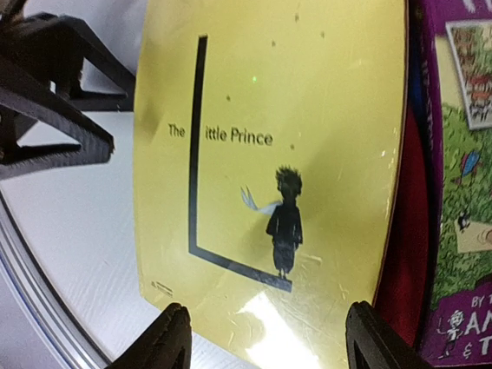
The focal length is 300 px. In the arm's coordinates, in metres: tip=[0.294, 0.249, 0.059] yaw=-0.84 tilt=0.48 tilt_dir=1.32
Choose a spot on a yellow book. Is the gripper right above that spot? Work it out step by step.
Yellow book: at (271, 95)
Where the gripper would land: (294, 284)
Offset right in the picture: about -0.010 m
Offset up in the picture: about 0.077 m
Picture right, in the arm's axes = (cos(yaw), sin(yaw)) = (cos(-0.84), sin(-0.84)) = (0.667, -0.745)
Picture up, in the arm's axes = (-sin(yaw), cos(yaw)) = (0.745, 0.667)
Move = offset right * picture right + offset up * picture up = -0.010 * (0.667, -0.745) + 0.077 * (0.745, 0.667) = (0.051, 0.059) m
Target = tip + move = (0.294, 0.249) + (0.051, 0.059) = (0.345, 0.308) m
Length of the move = sqrt(0.051^2 + 0.059^2) = 0.078 m
Lined up (within 0.02 m)? 0.078 >= 0.02, so no
